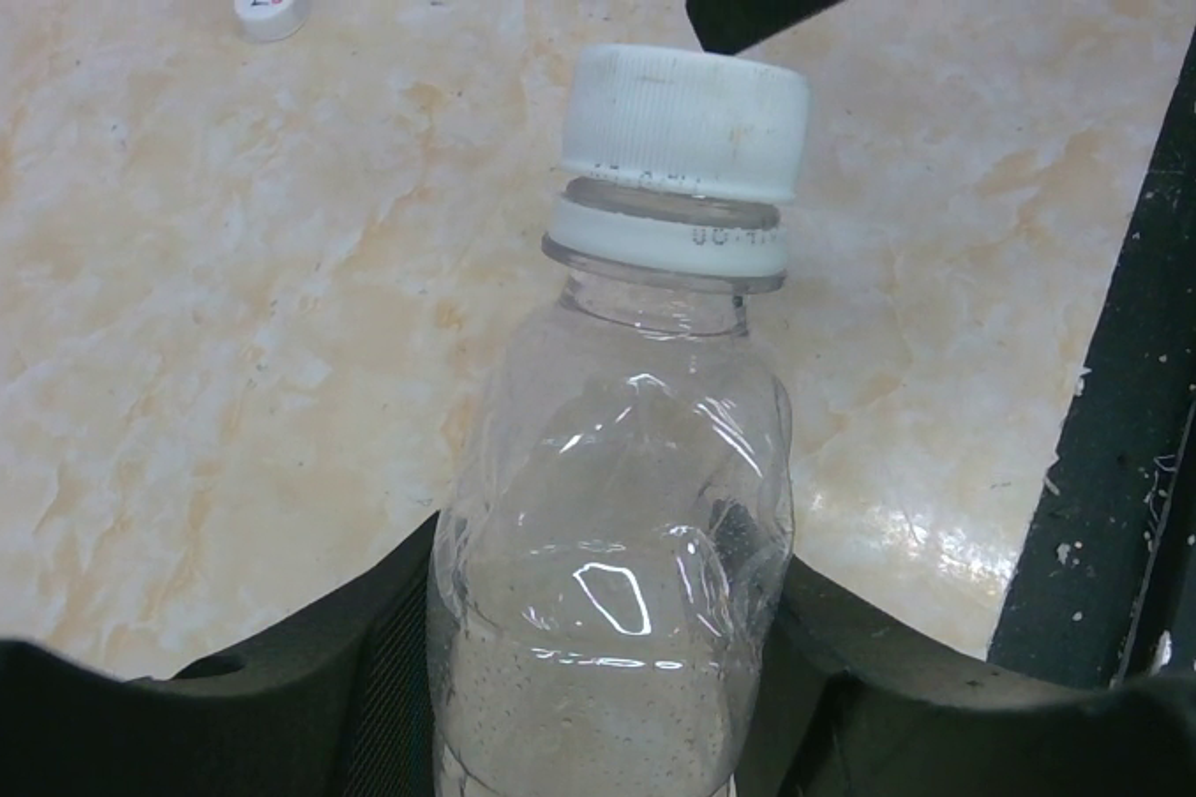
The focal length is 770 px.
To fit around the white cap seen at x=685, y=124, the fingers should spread 1.4 centimetres.
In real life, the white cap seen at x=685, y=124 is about 2.7 centimetres long.
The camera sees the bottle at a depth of 9.0 centimetres.
